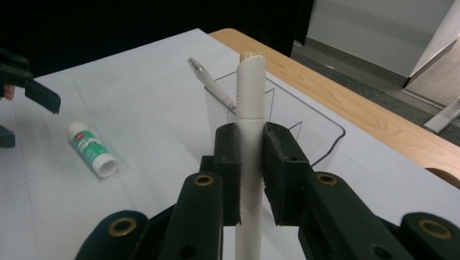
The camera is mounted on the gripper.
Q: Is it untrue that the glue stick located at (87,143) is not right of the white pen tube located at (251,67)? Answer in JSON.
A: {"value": "no"}
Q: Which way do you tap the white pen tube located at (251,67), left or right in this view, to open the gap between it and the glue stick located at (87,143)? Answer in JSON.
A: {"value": "right"}
